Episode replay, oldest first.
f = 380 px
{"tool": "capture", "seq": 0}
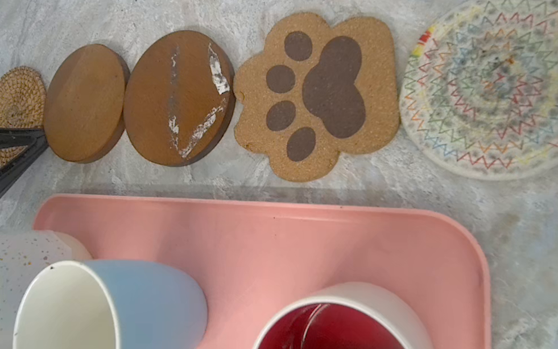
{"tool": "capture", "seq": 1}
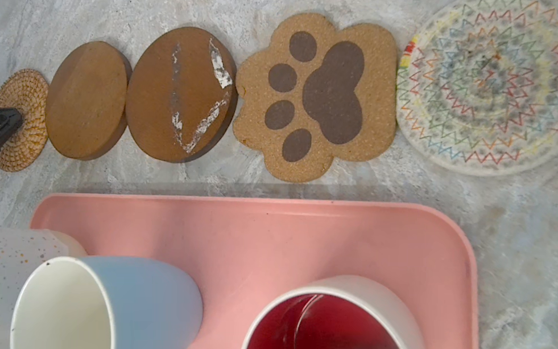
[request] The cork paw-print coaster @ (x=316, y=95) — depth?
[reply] 28.5 centimeters
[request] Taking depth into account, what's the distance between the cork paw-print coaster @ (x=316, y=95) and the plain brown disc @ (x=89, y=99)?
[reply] 22.9 centimeters
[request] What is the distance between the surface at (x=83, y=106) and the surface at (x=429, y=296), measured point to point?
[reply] 33.7 centimeters
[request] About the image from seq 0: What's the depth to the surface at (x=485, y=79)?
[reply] 23.9 centimeters
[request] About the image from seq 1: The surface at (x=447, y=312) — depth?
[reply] 23.2 centimeters
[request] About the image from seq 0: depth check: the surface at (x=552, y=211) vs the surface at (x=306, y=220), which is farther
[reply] the surface at (x=306, y=220)
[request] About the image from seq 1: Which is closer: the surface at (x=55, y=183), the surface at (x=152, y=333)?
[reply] the surface at (x=152, y=333)
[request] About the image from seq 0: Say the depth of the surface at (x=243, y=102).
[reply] 30.6 centimeters
